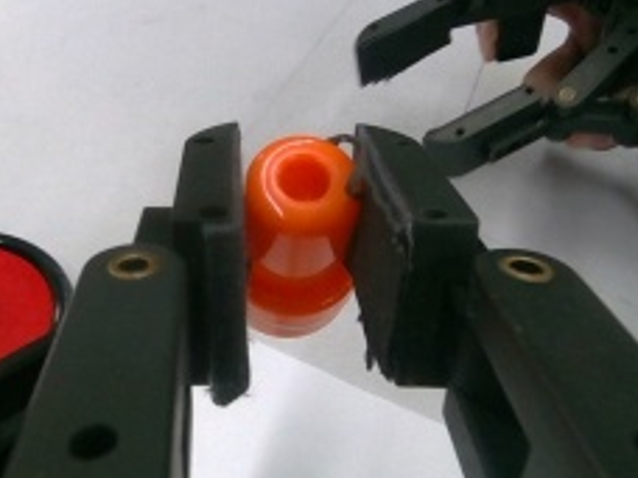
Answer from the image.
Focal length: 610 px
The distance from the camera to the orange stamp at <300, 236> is 101 millimetres.
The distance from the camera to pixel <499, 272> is 78 millimetres.
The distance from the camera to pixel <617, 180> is 342 millimetres.
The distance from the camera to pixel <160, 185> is 251 millimetres.
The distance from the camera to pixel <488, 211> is 296 millimetres.
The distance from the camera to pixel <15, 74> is 270 millimetres.
